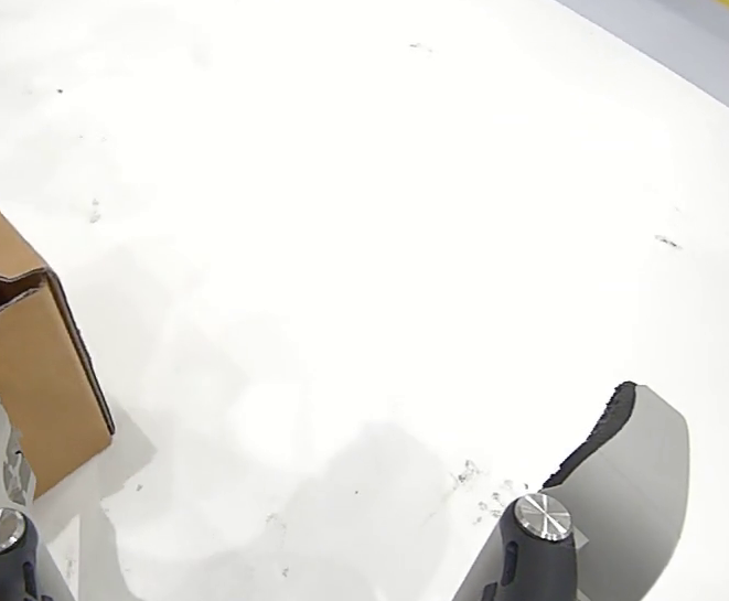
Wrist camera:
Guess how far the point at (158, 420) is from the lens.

About 169 millimetres

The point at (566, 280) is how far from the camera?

About 246 millimetres

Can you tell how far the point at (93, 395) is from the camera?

About 134 millimetres

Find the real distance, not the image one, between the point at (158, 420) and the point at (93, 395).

About 39 millimetres

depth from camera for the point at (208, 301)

About 202 millimetres

